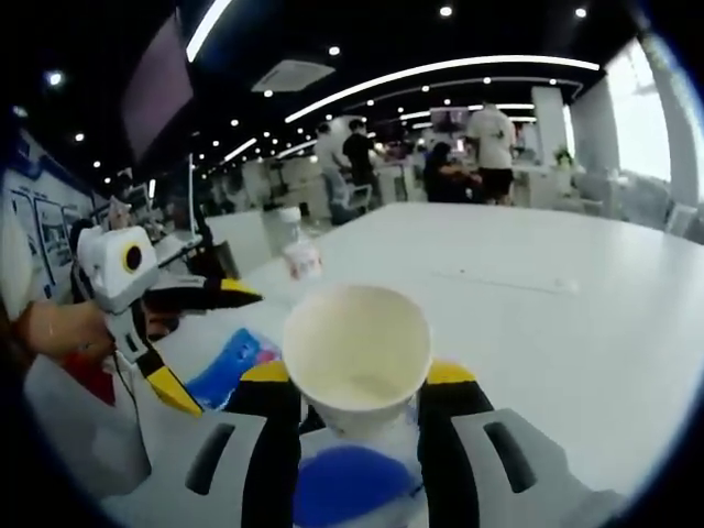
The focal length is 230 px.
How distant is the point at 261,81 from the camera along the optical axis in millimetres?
2246

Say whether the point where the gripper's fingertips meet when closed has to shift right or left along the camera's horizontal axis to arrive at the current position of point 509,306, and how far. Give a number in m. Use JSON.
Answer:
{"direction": "right", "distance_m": 0.221}

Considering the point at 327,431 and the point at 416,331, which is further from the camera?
the point at 327,431

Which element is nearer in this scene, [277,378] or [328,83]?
[277,378]

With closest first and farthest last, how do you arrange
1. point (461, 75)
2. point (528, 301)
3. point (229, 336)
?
point (528, 301), point (229, 336), point (461, 75)

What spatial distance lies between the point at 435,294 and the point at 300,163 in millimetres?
5028

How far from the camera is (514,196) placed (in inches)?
90.90

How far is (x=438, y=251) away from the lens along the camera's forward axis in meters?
0.523

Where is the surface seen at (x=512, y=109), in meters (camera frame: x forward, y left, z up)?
(3.443, -3.385, 3.278)

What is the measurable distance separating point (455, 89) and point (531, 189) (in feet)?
11.130

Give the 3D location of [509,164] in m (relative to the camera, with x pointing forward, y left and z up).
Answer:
(1.952, -1.635, 1.019)

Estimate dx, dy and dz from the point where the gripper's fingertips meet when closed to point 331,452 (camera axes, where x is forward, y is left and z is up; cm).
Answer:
(2.6, 3.3, -11.6)

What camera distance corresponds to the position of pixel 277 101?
11.551 feet

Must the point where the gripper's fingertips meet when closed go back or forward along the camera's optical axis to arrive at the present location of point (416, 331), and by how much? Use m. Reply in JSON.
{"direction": "back", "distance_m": 0.030}

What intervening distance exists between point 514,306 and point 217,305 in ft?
1.300

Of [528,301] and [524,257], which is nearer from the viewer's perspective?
[528,301]

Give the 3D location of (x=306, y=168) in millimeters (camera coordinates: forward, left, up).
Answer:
(4763, 1099, 1991)

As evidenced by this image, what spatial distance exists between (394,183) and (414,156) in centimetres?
57.5

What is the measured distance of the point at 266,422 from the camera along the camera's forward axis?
53 millimetres

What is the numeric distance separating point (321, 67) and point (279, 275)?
3.178 meters

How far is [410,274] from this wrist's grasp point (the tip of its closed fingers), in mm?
336

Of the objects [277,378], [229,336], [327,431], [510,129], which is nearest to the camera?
[277,378]

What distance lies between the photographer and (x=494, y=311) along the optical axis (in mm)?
295

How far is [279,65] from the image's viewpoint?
6.479 feet

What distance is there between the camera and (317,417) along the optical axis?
0.196m

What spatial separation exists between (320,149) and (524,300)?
3565 mm

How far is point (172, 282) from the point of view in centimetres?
19.1
